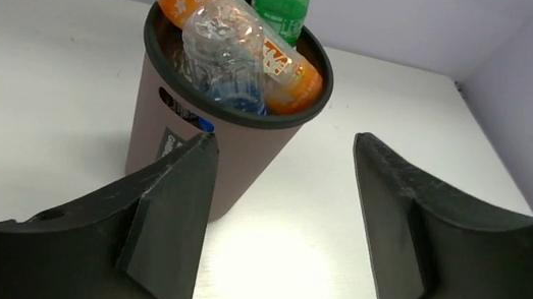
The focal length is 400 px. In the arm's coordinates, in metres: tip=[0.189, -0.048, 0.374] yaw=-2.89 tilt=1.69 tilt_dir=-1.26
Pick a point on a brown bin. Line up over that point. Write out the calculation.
Brown bin: at (172, 111)
Going straight down, the gripper lands: below the image
Offset right in the image ≈ -0.036 m
Offset up in the image ≈ 0.148 m
Image right, in the arm's axes = (cos(yaw), sin(yaw)) = (cos(-2.89), sin(-2.89)) = (-0.969, -0.249)
Image up, in the arm's axes = (-sin(yaw), cos(yaw)) = (0.249, -0.969)
Move = offset right × image right + offset up × image up = -0.036 × (-0.969, -0.249) + 0.148 × (0.249, -0.969) = (0.072, -0.134) m
Goal = tip + move = (0.189, -0.048) + (0.072, -0.134) = (0.261, -0.182) m
Distance to move = √(0.072² + (-0.134)²) = 0.152 m
Lined up to begin with (within 0.02 m)? 0.152 ≥ 0.02, so no
